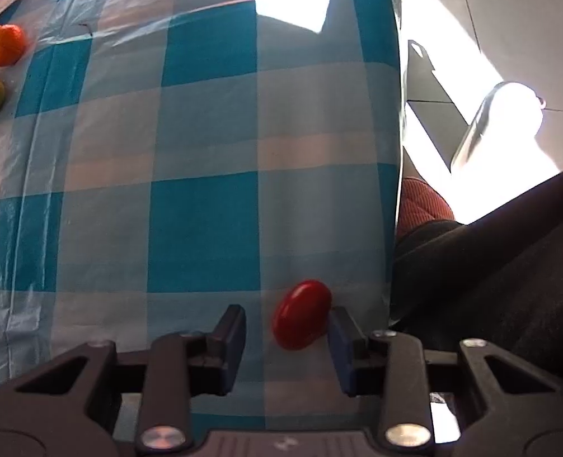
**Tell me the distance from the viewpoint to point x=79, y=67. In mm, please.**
approximately 236 mm

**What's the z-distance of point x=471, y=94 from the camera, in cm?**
approximately 53.0 cm

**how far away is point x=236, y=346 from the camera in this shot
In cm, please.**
approximately 11.7 cm

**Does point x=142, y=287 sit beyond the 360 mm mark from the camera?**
no

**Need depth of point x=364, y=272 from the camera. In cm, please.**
approximately 18.2 cm

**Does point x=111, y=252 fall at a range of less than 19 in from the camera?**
yes

